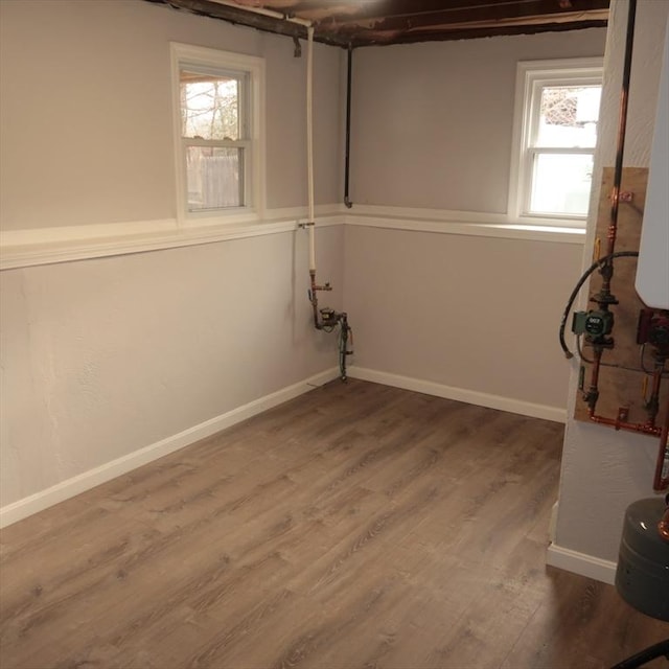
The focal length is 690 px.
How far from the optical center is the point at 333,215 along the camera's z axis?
4867mm

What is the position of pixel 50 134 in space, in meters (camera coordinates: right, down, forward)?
(-1.26, -0.89, 3.04)

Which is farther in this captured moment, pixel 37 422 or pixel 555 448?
pixel 555 448

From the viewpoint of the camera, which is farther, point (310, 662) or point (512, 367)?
point (512, 367)

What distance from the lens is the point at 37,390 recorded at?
3090mm

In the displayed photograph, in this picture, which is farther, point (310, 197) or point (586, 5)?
point (310, 197)

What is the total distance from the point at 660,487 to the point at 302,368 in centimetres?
277

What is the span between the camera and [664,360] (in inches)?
93.0

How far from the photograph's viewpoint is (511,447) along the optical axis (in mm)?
3984

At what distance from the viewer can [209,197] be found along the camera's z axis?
4.06 meters

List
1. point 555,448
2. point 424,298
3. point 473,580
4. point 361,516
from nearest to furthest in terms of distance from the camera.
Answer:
1. point 473,580
2. point 361,516
3. point 555,448
4. point 424,298

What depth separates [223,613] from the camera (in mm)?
2504

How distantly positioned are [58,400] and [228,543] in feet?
3.42

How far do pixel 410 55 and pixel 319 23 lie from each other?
737 mm

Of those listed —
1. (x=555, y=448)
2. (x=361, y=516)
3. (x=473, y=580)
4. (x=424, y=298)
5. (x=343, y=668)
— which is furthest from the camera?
(x=424, y=298)

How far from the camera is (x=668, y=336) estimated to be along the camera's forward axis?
2264mm

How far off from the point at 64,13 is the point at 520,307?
299cm

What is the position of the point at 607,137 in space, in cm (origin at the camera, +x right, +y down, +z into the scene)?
(96, -69, 242)

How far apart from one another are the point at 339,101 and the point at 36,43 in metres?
2.36

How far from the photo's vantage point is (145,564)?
279cm

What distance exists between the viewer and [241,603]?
101 inches

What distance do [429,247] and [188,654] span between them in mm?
3077

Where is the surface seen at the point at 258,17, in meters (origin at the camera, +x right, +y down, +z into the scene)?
(-0.43, -1.78, 3.85)
